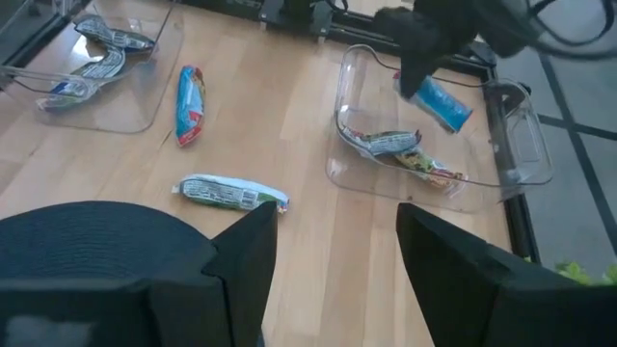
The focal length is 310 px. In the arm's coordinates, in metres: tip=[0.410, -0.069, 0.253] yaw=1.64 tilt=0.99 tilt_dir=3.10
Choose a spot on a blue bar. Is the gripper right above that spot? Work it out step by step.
Blue bar: pixel (443, 104)
Spot straight below the gripper: (275, 335)
Offset right in the image ≈ 0.178 m
Offset up in the image ≈ 0.235 m
Image right, in the arm's axes = (cos(yaw), sin(yaw)) = (cos(1.64), sin(1.64)) = (-0.069, 0.998)
Image up, in the arm's axes = (-sin(yaw), cos(yaw)) = (-0.998, -0.069)
Move = offset right × image right + offset up × image up = 0.178 × (-0.069, 0.998) + 0.235 × (-0.998, -0.069) = (-0.247, 0.161) m
Goal = tip + move = (0.410, -0.069) + (-0.247, 0.161) = (0.163, 0.092) m
Length of the move = √((-0.247)² + 0.161²) = 0.295 m
Lined up (within 0.02 m)? 0.295 ≥ 0.02, so no
